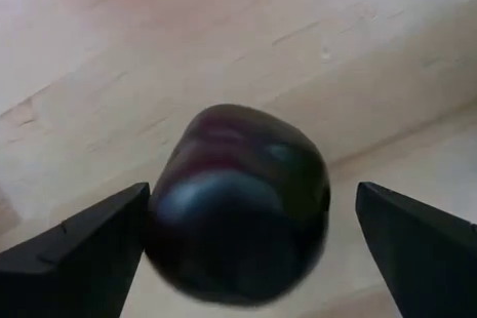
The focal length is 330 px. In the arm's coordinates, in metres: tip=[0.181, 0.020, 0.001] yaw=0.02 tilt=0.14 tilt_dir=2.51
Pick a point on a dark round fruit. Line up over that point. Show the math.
Dark round fruit: pixel (238, 217)
Spot straight below the gripper: (255, 194)
Error right in the image ≈ -0.004 m
Error up in the image ≈ 0.008 m (measured parallel to the ground, though from here the point appears below the landing spot)
Image right, in the arm's axes = (cos(yaw), sin(yaw)) = (cos(0.02), sin(0.02)) = (1.000, 0.020)
Image up, in the arm's axes = (-sin(yaw), cos(yaw)) = (-0.020, 1.000)
Move = error right × image right + error up × image up = -0.004 × (1.000, 0.020) + 0.008 × (-0.020, 1.000) = (-0.004, 0.008) m
Target = tip + move = (0.181, 0.020) + (-0.004, 0.008) = (0.177, 0.028) m
Length of the move = √((-0.004)² + 0.008²) = 0.009 m
Lined up before moving (within 0.02 m)? 0.009 < 0.02, so yes
